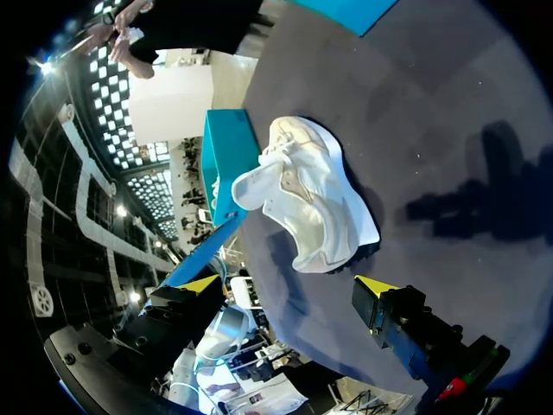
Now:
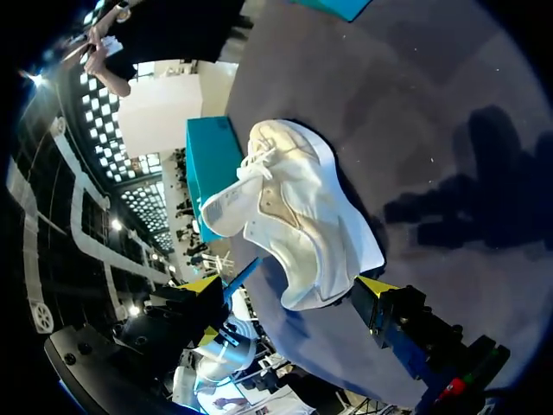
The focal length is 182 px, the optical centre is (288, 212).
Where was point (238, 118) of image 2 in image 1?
[255, 112]
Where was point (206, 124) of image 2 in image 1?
[225, 115]
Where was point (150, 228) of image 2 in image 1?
[155, 216]
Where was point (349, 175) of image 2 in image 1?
[352, 166]
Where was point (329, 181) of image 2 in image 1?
[336, 170]
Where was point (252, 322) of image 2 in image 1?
[253, 311]
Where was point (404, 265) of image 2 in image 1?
[398, 243]
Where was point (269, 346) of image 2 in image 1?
[266, 337]
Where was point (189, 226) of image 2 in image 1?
[195, 214]
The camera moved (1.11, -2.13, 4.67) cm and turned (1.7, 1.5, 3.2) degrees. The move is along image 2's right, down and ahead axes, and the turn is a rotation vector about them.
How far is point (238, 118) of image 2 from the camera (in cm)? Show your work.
In image 1: (255, 112)
Lens distortion: too large to triangulate
Estimated depth ≈ 45.3 cm
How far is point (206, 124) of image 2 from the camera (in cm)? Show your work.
In image 1: (225, 115)
Lens distortion: too large to triangulate
Estimated depth ≈ 47.6 cm
